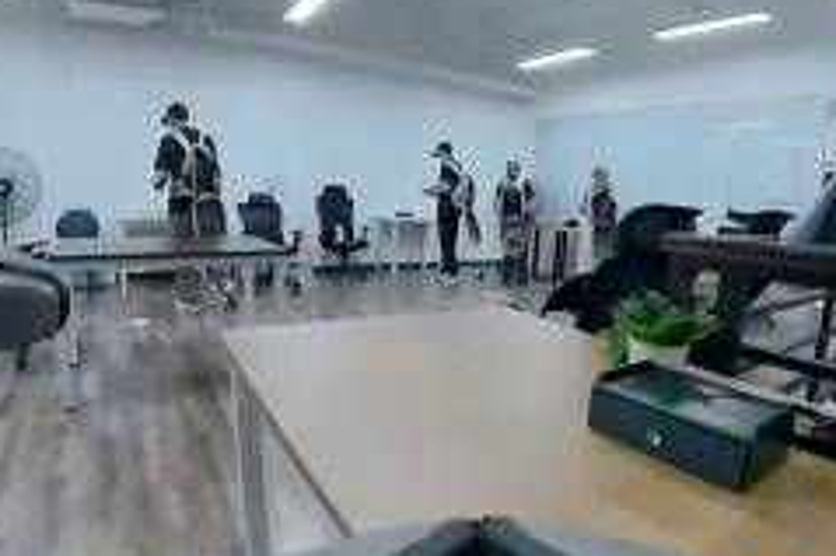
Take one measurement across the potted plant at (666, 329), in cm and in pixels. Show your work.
Actual span ~ 16.2 cm
Edges: (612, 325), (706, 332)
Span in pixels = sqrt((706 - 612)**2 + (332 - 325)**2) = 94 px
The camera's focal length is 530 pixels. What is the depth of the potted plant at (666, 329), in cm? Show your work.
Distance = focal length * actual span / span in pixels = 530 * 16.2 / 94 = 91.3 cm
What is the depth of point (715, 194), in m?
5.417
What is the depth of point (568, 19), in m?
6.171
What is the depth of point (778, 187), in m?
5.031
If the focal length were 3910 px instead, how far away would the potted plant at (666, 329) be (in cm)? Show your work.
Distance = focal length * actual span / span in pixels = 3910 * 16.2 / 94 = 673.9 cm
